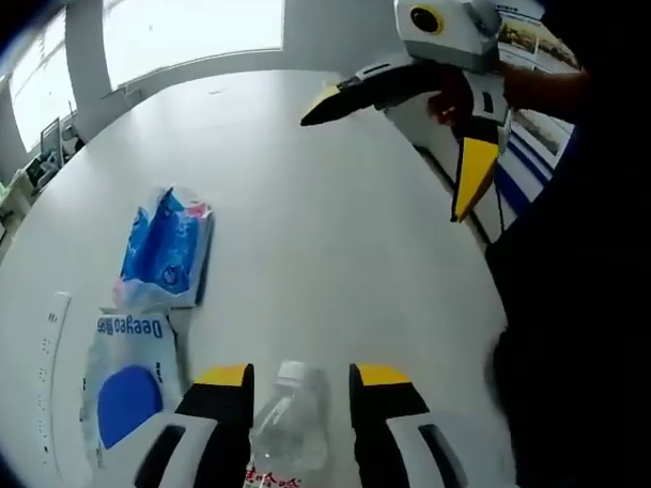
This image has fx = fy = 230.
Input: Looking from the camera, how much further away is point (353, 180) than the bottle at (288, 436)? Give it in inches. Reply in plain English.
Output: I'd say 7.7 inches.
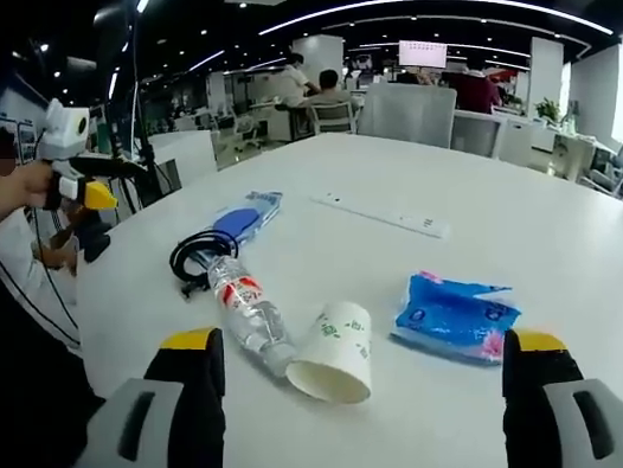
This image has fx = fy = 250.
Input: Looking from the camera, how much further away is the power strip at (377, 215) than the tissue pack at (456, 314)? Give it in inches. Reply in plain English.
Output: I'd say 9.5 inches.
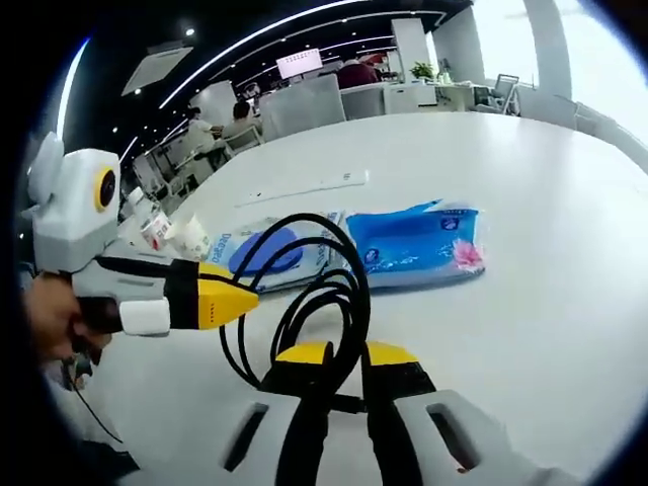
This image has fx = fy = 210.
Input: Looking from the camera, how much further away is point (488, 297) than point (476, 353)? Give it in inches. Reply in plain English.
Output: I'd say 1.3 inches.
